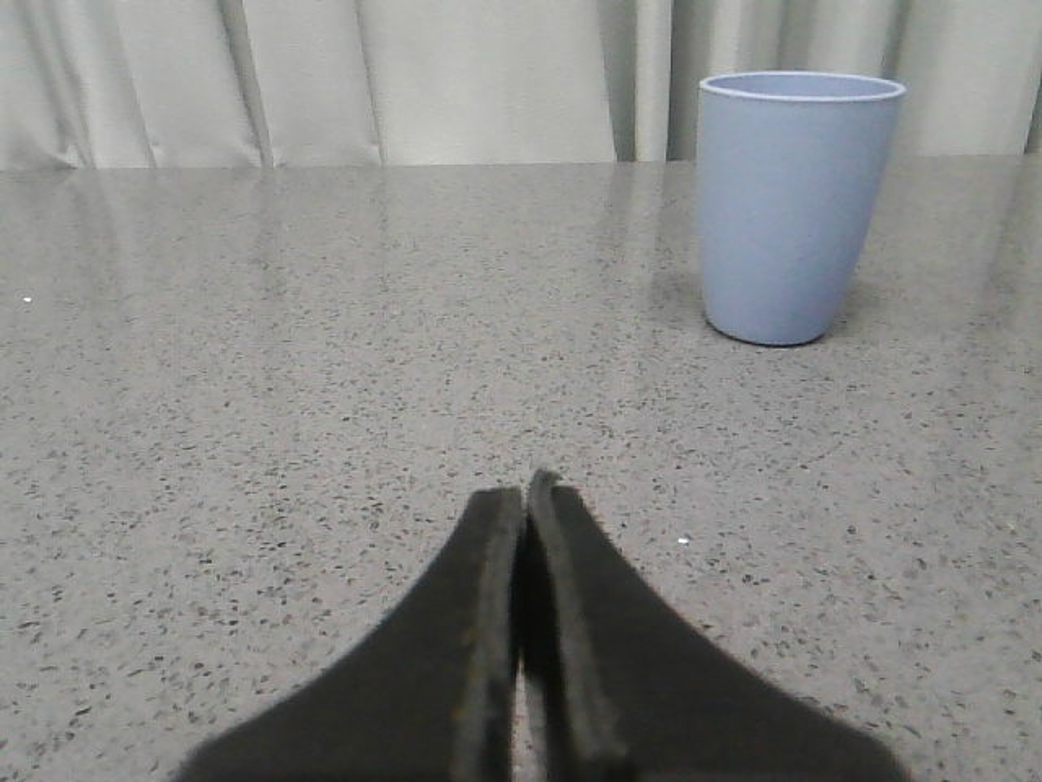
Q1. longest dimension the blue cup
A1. Around 12.0 centimetres long.

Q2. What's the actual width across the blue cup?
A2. roughly 6.9 centimetres

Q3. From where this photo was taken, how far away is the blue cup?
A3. Its depth is about 31.0 centimetres.

